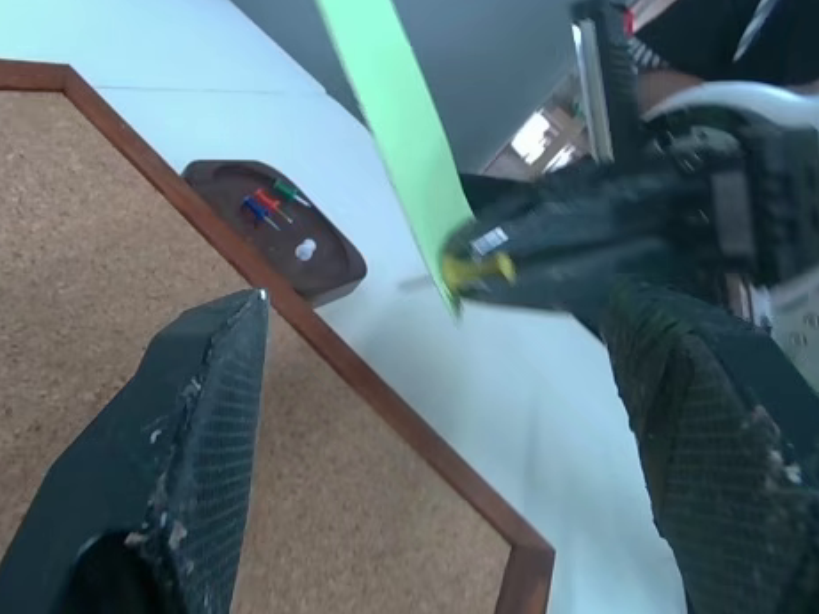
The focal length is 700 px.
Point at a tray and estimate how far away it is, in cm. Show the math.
Location: (279, 229)
Edges: (217, 160), (349, 292)
Span in pixels = √((349 − 217)² + (292 − 160)²) = 187 px
True span ≈ 10.0 cm
Depth = focal length × true span / span in pixels = 700 × 10.0 / 187 = 37.4 cm
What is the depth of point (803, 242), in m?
0.16
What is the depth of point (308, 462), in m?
0.23
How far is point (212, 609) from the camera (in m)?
0.07
